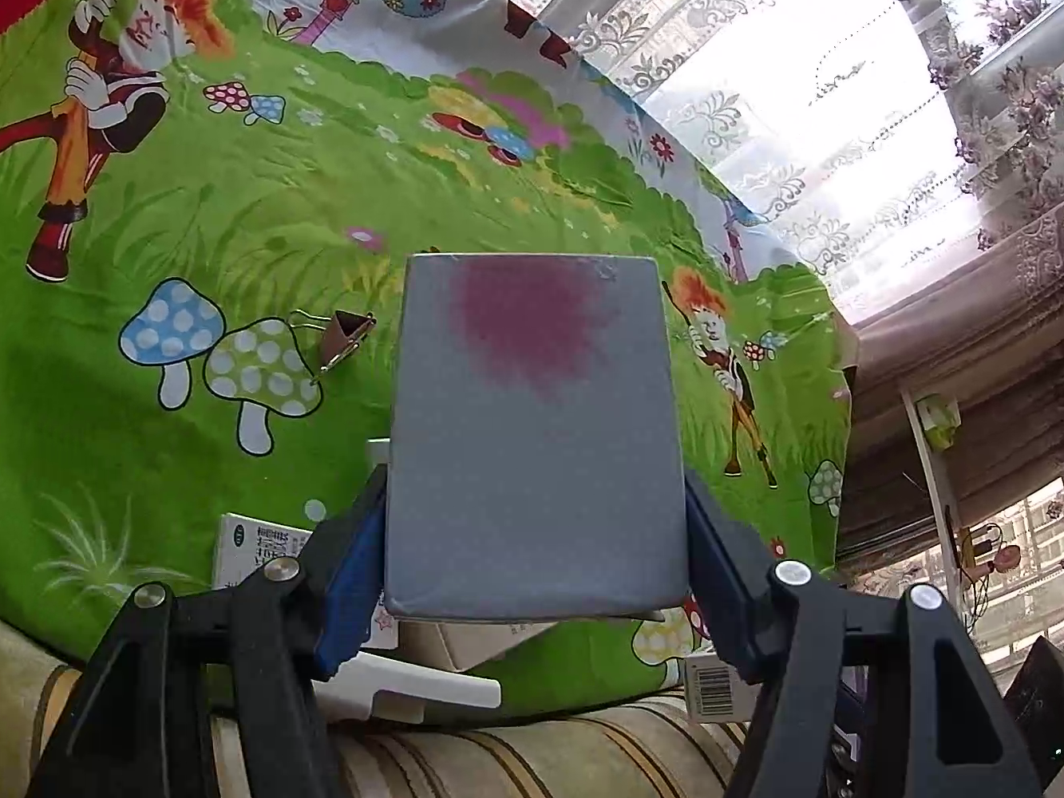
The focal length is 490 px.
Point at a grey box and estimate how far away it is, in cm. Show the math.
Pixel: (536, 455)
Edges: (390, 438), (680, 438)
Size in pixels = 680 - 390 = 290 px
Physical size ≈ 6.5 cm
Distance from the camera = focal length · physical size / size in pixels = 490 · 6.5 / 290 = 11.0 cm
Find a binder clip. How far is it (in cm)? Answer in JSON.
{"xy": [345, 335], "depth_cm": 21.0}
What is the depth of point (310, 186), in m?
0.270
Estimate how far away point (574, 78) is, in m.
0.536
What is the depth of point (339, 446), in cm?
21.4
